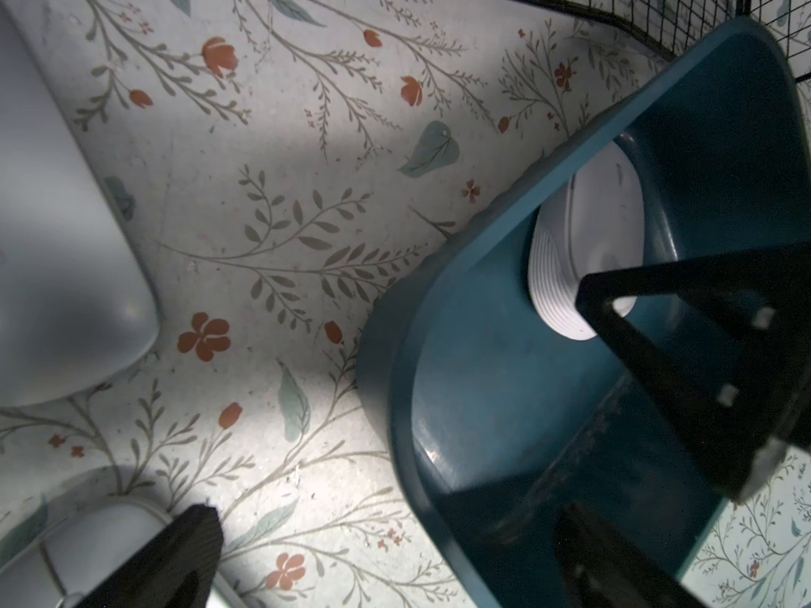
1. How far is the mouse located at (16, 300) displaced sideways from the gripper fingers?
93 millimeters to the left.
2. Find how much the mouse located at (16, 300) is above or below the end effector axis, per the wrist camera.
51 millimeters up.
